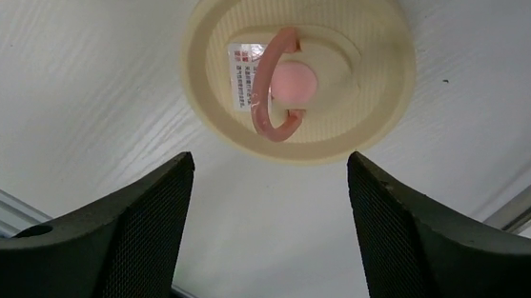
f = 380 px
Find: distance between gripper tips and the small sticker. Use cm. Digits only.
5.4
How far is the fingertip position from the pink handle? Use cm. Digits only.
5.1
